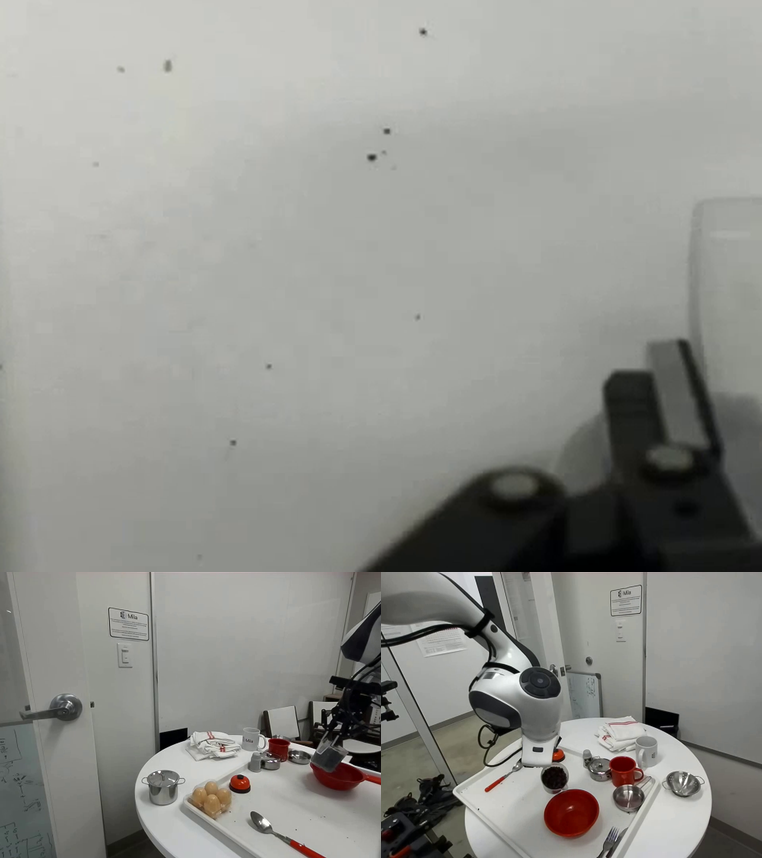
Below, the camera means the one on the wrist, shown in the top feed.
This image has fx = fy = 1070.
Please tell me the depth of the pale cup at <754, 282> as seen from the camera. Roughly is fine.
Close to 187 mm.
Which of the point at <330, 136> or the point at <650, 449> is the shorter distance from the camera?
Should be the point at <650, 449>.
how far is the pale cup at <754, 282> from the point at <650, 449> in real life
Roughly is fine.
Roughly 69 mm in a straight line.
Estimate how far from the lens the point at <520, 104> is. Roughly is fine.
About 358 mm.
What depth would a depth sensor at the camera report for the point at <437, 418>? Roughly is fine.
About 340 mm.
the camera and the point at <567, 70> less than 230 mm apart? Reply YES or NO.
NO
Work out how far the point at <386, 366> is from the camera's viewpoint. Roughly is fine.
That's 343 mm.
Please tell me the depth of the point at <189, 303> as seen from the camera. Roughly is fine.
Looks like 349 mm.
